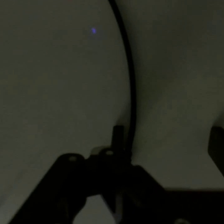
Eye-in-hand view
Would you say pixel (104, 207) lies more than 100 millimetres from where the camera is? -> Yes
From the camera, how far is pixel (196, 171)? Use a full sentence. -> Pixel (196, 171) appears at a camera distance of 176 millimetres.
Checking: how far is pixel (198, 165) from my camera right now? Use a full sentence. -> The estimated depth of pixel (198, 165) from the camera is 175 millimetres.
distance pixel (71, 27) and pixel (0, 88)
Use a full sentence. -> A straight line from pixel (71, 27) to pixel (0, 88) would be 64 millimetres long.
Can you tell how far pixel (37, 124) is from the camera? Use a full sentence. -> From the viewpoint of this photo, pixel (37, 124) is 168 millimetres away.
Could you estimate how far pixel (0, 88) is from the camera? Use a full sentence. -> The z-distance from the camera to pixel (0, 88) is 161 millimetres.
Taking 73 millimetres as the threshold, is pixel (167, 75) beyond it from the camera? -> Yes
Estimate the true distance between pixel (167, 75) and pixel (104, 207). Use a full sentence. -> The straight-line distance between pixel (167, 75) and pixel (104, 207) is 119 millimetres.
